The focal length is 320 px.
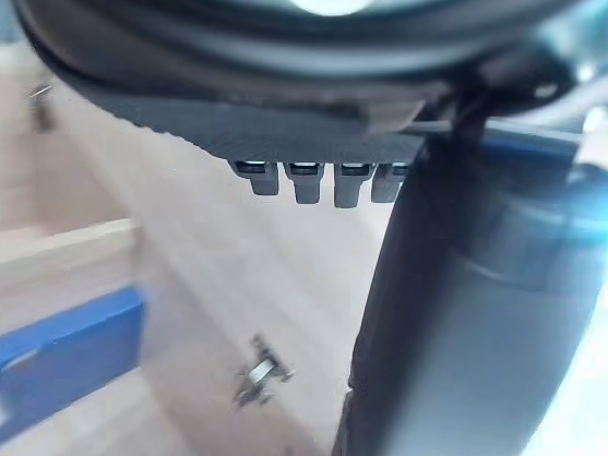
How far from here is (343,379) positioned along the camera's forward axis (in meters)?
0.308

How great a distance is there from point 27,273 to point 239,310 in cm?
23.7

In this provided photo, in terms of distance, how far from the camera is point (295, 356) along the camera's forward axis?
34.2cm

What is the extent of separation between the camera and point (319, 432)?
13.39 inches

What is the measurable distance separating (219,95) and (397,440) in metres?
0.068

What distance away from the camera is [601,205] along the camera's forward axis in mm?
37

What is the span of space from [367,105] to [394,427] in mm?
58

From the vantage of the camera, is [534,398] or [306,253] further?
[306,253]

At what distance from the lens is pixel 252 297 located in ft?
1.206

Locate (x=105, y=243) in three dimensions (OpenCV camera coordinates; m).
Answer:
(-0.249, 0.021, 0.432)

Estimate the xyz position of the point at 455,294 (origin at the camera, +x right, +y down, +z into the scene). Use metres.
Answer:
(0.022, 0.010, 0.046)

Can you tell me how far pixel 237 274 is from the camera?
37.5 centimetres

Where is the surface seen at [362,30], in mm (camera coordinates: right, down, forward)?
(7, -25, 41)

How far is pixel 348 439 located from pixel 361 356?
0.023m

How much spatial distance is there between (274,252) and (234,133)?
0.277 meters

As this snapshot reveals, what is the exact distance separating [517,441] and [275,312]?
311mm

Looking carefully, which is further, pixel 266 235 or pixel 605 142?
pixel 266 235

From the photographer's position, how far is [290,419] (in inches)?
14.32

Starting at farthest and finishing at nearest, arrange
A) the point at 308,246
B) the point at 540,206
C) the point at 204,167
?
the point at 204,167
the point at 308,246
the point at 540,206

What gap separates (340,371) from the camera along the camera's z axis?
1.014 feet

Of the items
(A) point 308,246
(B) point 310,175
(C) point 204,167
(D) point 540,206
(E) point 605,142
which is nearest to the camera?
(D) point 540,206

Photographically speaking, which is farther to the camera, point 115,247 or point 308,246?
point 115,247

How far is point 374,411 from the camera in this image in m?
0.062
